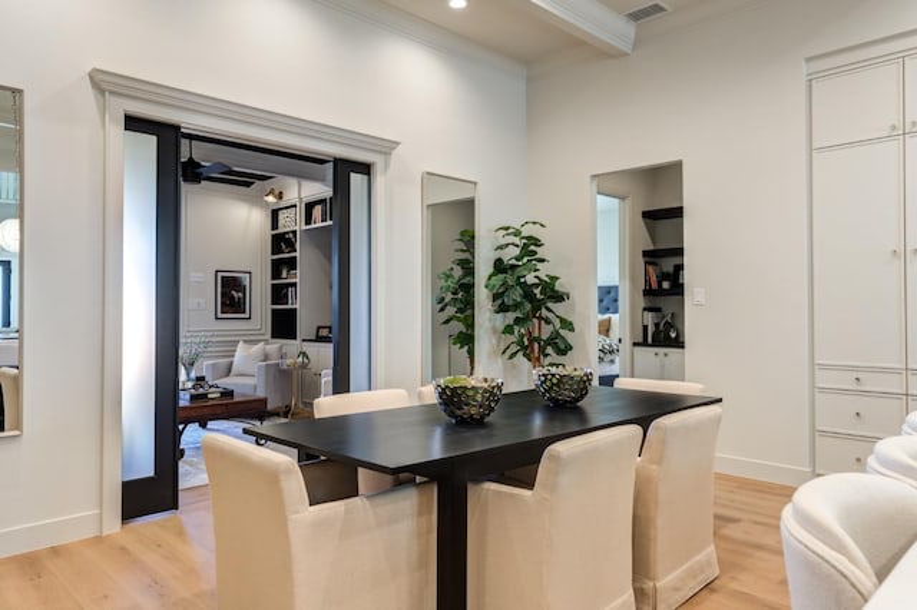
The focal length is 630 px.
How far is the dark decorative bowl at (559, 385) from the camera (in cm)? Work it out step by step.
Endpoints: (534, 385), (592, 385)
True span: about 25.3 cm
Apparent span = 592 - 534 = 58 px
Depth = focal length * true span / apparent span = 630 * 25.3 / 58 = 274.8 cm
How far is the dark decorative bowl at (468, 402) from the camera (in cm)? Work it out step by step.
Endpoints: (435, 396), (502, 396)
True span: about 24.7 cm
Apparent span = 502 - 435 = 67 px
Depth = focal length * true span / apparent span = 630 * 24.7 / 67 = 232.3 cm
